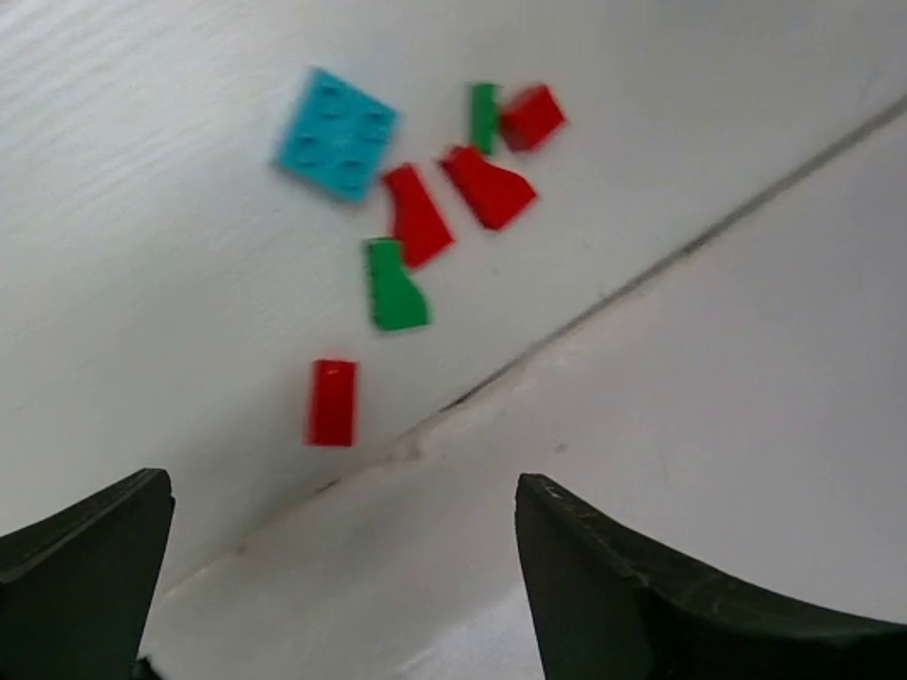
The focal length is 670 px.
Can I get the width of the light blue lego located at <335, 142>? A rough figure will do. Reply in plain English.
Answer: I'd put it at 1in.
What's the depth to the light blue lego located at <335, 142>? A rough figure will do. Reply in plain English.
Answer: I'd say 8in.
